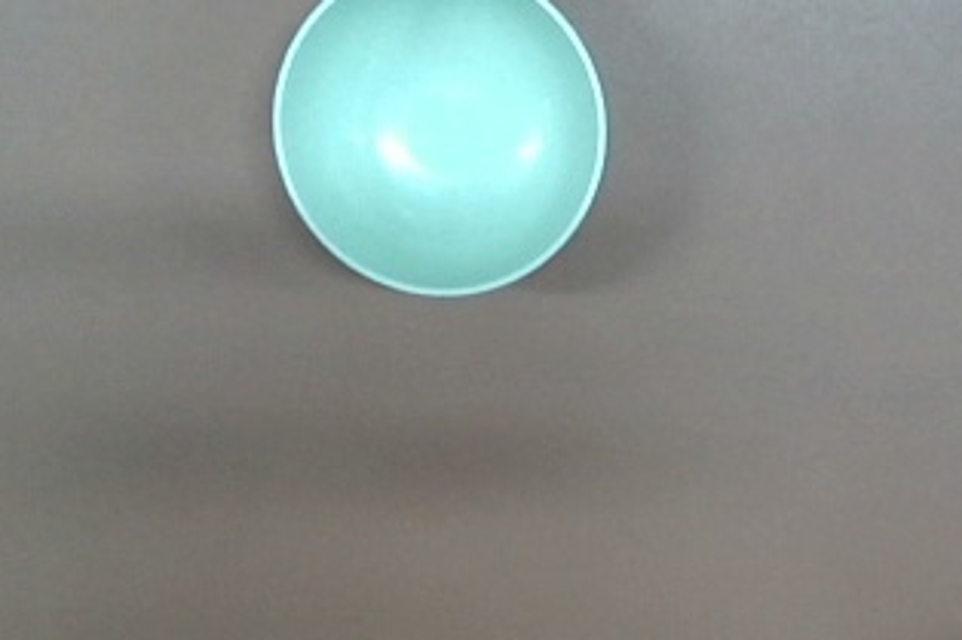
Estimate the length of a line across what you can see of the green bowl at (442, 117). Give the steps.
True size: about 13.6 cm
Opposite edges: (277, 127), (605, 127)
Apparent size = 605 - 277 = 328 px
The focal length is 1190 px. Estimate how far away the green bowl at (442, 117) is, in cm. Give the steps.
Depth = focal length * true size / apparent size = 1190 * 13.6 / 328 = 49.3 cm
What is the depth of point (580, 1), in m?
0.514
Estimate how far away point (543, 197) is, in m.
0.522
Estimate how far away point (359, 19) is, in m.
0.490
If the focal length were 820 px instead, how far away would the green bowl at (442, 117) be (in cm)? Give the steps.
Depth = focal length * true size / apparent size = 820 * 13.6 / 328 = 34.0 cm
